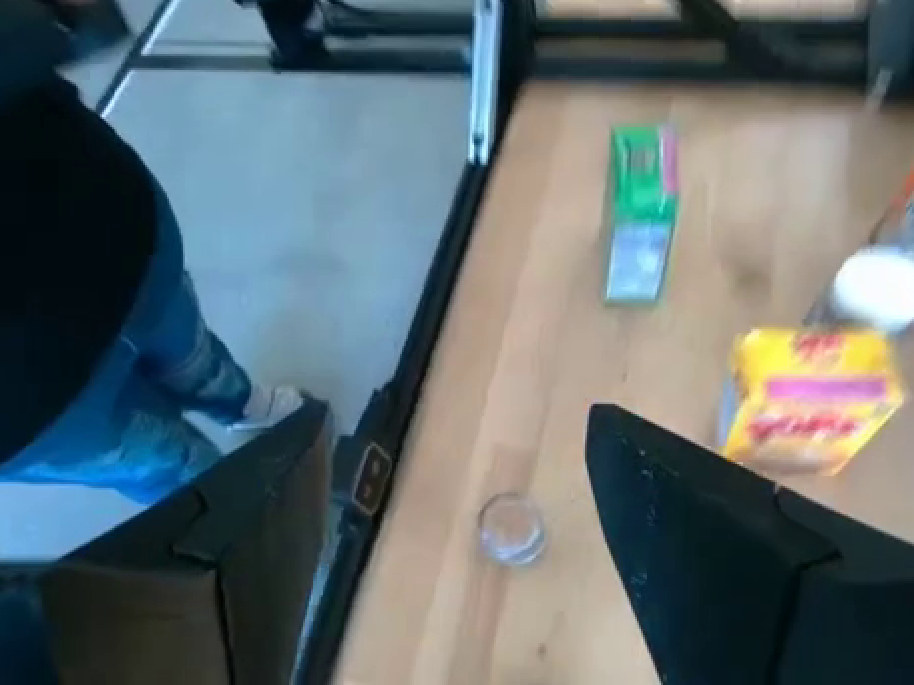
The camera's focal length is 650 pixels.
Question: check: width of the green box at x=640, y=206 < 6.3 cm? Answer yes or no.
Answer: Yes

Question: Which is farther out, the green box at x=640, y=206 or the yellow box at x=813, y=397?
Answer: green box

Question: Let me check the distance from the yellow box at x=813, y=397 to the green box at x=640, y=206. Measure in centimetres. Just the number.
Answer: 14.9

